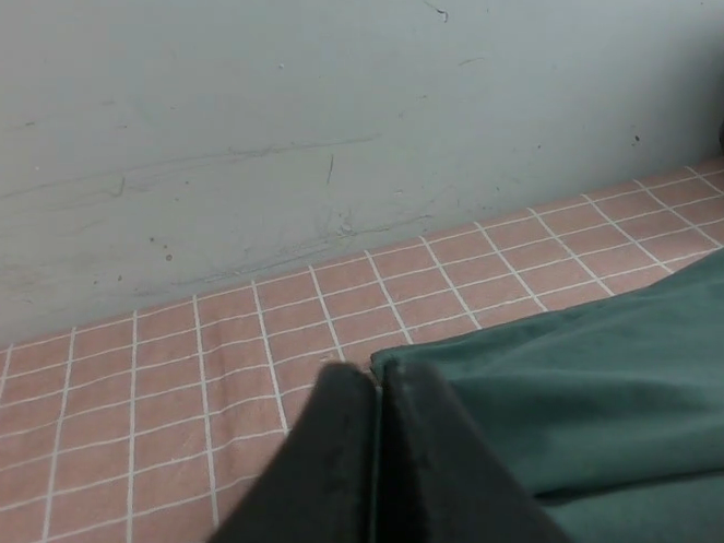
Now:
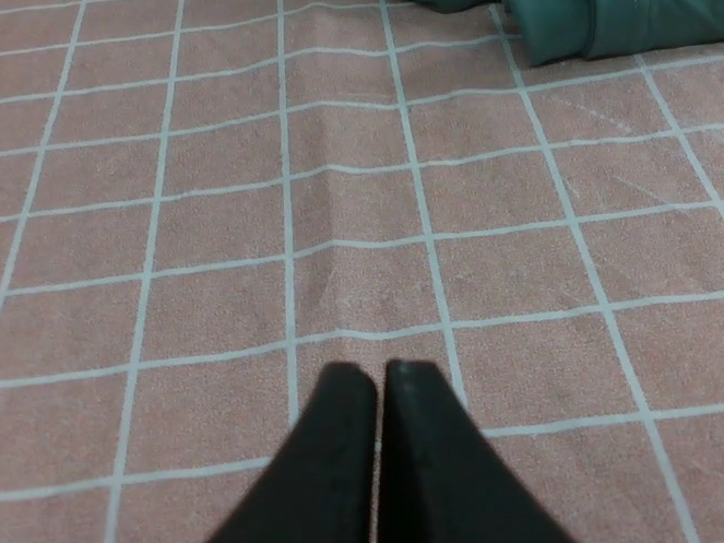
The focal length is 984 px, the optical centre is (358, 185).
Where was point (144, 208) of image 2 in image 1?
out of view
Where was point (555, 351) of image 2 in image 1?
out of view
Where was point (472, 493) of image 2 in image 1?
on the gripper
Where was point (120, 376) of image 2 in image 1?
out of view
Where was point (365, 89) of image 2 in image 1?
out of view
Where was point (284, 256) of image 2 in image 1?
out of view
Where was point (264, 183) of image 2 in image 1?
out of view
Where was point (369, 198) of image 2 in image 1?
out of view
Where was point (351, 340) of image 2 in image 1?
out of view
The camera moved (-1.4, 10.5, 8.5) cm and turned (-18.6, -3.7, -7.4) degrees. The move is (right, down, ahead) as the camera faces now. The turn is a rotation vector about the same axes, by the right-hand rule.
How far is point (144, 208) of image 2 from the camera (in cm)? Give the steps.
Same point in image 1: out of view, so can't triangulate
Depth by eye ≈ 35.8 cm
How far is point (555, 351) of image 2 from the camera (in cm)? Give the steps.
Same point in image 1: out of view, so can't triangulate
Depth by eye ≈ 29.0 cm
